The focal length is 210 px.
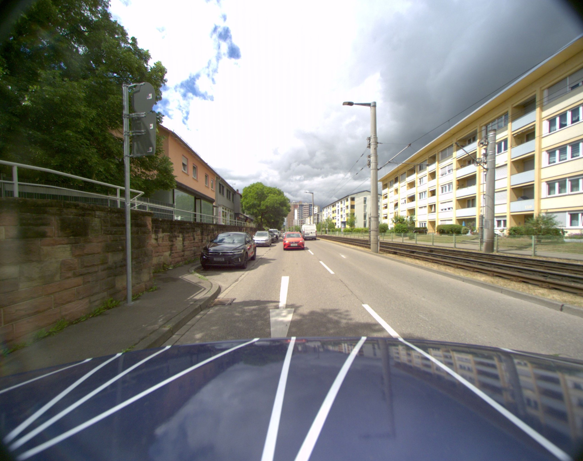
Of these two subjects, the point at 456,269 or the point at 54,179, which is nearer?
the point at 54,179

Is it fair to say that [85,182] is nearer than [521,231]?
Yes

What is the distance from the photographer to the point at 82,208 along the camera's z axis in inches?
307

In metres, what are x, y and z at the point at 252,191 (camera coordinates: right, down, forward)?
(-5.99, -5.95, 32.07)

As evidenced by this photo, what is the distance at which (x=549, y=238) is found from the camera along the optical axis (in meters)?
14.8

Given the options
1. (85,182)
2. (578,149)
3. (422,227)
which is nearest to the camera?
(85,182)

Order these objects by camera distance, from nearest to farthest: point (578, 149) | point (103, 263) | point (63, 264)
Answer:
point (63, 264), point (103, 263), point (578, 149)

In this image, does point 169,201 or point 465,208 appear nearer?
point 169,201

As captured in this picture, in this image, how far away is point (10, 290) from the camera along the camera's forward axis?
2516 mm

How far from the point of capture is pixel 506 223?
21.5 metres

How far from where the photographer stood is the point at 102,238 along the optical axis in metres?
3.71

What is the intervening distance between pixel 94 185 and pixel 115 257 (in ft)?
20.7

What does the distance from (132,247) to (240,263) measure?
13.7ft

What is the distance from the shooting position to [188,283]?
6.37 meters

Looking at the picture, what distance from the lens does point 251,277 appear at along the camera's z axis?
7758 mm

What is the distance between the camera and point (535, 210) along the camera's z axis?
18.0m

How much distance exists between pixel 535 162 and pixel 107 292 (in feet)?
96.1

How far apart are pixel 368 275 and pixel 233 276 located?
16.4ft

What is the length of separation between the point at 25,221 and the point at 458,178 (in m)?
36.5

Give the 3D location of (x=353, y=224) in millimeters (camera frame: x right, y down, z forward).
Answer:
(19473, -1922, 65262)

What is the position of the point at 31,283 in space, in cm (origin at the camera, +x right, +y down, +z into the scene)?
(-333, 68, 271)

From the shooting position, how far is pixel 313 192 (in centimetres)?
4469

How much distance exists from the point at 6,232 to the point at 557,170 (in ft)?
95.2
